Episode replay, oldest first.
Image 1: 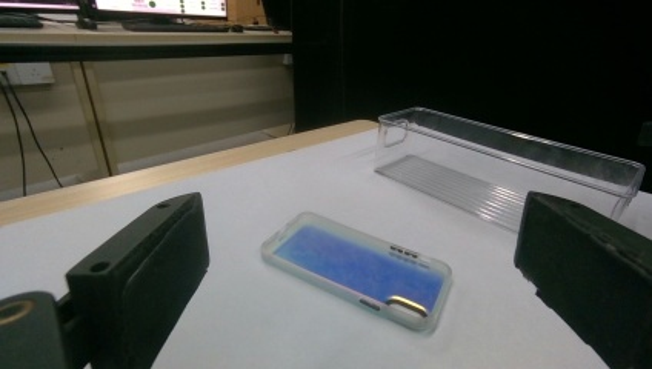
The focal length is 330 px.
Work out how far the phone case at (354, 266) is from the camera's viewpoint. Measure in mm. 273 millimetres
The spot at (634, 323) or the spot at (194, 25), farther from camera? the spot at (194, 25)
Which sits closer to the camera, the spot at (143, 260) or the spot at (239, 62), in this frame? the spot at (143, 260)
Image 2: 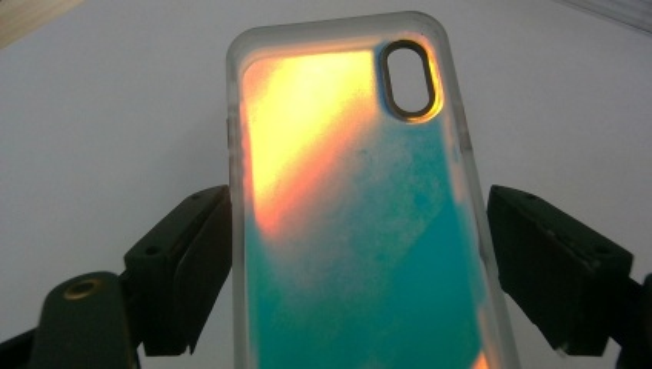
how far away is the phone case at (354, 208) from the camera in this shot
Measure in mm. 85 millimetres
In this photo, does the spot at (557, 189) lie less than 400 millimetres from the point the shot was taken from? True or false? true
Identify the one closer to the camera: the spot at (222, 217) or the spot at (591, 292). the spot at (591, 292)
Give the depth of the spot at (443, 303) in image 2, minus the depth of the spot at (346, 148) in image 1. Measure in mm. -440 millimetres
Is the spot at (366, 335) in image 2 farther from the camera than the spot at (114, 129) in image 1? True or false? false
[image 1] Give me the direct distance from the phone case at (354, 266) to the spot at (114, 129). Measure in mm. 1386 millimetres
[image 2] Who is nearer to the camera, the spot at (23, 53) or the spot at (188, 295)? the spot at (188, 295)
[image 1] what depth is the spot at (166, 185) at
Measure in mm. 375 millimetres
